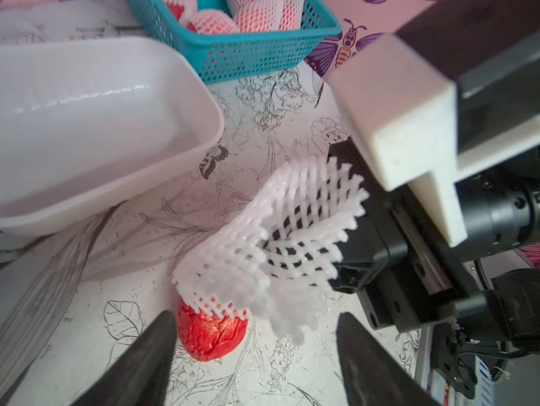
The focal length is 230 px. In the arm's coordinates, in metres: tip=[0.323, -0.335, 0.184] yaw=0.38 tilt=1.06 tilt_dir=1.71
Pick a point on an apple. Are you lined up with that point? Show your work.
Apple: pixel (211, 334)
Going straight down, the gripper lands at: (200, 333)
Gap right in the image ≈ 0.009 m
Gap up in the image ≈ 0.000 m
Image right, in the arm's axes = (cos(yaw), sin(yaw)) = (cos(0.38), sin(0.38)) = (0.929, 0.371)
Image up, in the arm's axes = (-sin(yaw), cos(yaw)) = (-0.371, 0.929)
Move = gap right × image right + gap up × image up = 0.009 × (0.929, 0.371) + 0.000 × (-0.371, 0.929) = (0.008, 0.003) m
New position = tip + move = (0.323, -0.335) + (0.008, 0.003) = (0.331, -0.332) m
Length of the move = √(0.008² + 0.003²) = 0.009 m
Lined up (within 0.02 m)? 0.009 < 0.02, so yes
